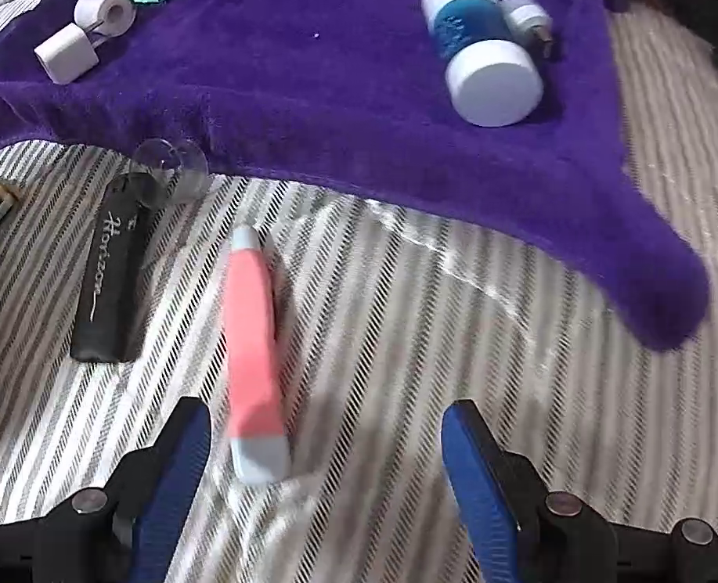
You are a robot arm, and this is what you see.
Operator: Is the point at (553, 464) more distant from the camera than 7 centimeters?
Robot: Yes
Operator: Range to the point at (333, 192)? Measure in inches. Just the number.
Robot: 7.1
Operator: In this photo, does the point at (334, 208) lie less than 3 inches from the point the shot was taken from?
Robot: No
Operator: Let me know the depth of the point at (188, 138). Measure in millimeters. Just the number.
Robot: 171
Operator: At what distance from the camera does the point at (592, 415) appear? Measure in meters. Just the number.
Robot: 0.140
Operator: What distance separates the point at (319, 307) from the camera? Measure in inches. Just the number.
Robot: 6.4
